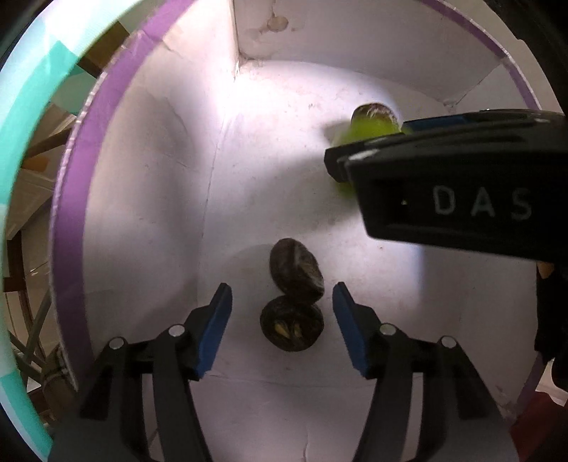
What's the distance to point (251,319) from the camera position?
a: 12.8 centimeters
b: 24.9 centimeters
a: 12.8 centimeters
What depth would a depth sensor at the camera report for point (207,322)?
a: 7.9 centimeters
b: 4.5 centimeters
a: 7.9 centimeters
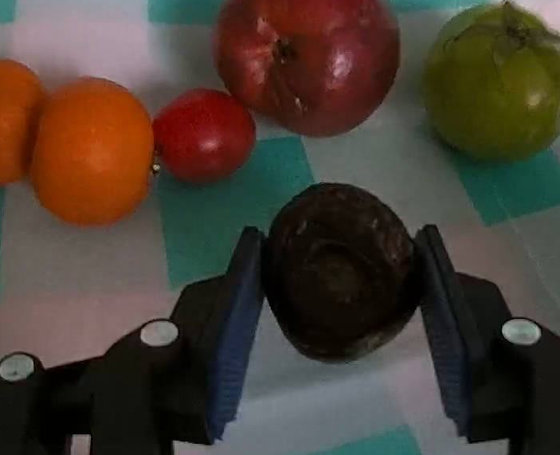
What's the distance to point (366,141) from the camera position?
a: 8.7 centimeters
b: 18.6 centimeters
b: 18.6 centimeters
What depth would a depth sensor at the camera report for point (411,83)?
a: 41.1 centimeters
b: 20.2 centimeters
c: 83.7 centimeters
b: 20.2 centimeters
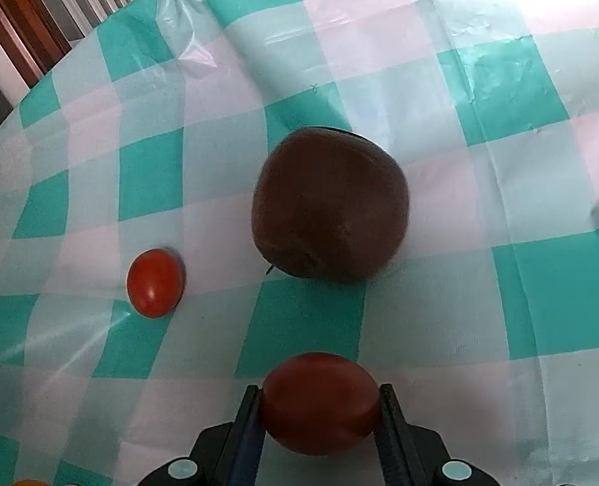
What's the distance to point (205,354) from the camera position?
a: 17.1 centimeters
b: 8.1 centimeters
a: 17.1 centimeters
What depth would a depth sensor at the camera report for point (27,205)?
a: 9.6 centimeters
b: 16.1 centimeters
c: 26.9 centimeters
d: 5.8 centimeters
c: 26.9 centimeters
